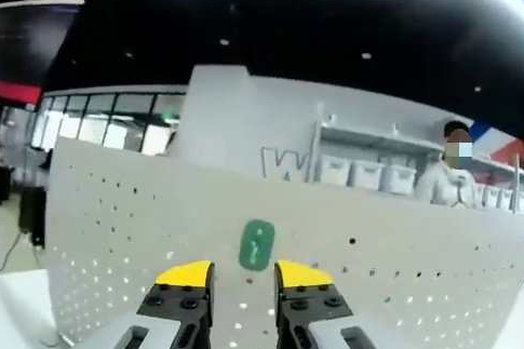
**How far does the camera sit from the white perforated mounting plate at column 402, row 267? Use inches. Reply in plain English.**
That's 5.7 inches.

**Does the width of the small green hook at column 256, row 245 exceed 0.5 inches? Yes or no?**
Yes.

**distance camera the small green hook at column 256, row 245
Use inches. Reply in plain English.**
I'd estimate 7.0 inches.

